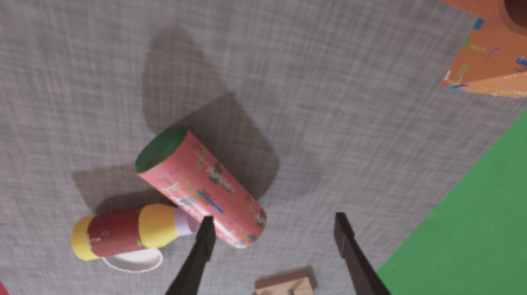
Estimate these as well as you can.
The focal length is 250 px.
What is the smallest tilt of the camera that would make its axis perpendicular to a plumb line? 56°.
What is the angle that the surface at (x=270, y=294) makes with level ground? 0°.
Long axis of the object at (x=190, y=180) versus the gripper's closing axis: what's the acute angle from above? 61°.
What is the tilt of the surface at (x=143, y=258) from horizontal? 2°.
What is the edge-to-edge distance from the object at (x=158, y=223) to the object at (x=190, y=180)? 0.009 meters.
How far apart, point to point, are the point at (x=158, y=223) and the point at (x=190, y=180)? 0.081 meters.
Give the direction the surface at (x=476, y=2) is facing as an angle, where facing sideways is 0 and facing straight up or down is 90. 8°.
